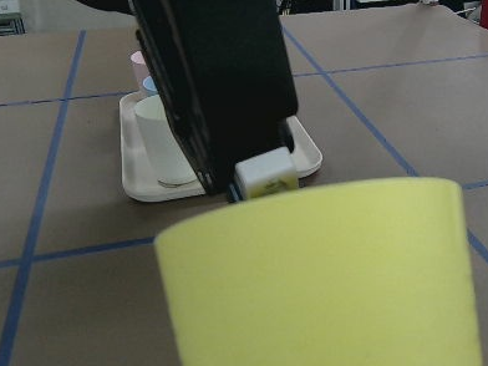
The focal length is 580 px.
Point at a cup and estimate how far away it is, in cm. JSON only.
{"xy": [169, 163], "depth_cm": 60.9}
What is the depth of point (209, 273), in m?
0.131
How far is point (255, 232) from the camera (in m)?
0.126
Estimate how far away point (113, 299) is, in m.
0.469
